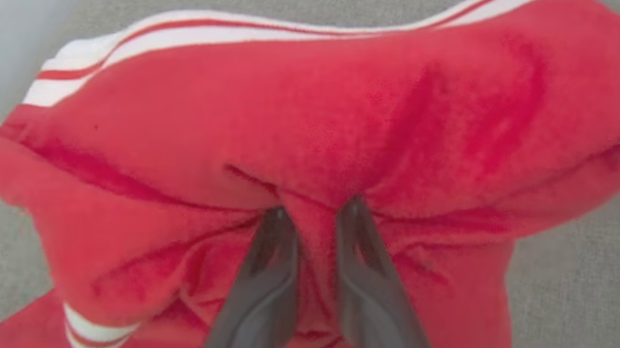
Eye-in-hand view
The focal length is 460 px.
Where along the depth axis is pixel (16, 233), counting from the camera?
about 26.3 cm
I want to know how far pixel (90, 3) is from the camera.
about 37.6 cm
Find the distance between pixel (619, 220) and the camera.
about 22.9 cm
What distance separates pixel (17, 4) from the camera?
about 43.9 cm
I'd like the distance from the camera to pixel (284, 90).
about 10.2 cm
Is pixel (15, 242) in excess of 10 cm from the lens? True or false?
true
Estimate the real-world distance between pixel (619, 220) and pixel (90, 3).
about 40.7 cm
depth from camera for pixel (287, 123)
about 9.8 cm
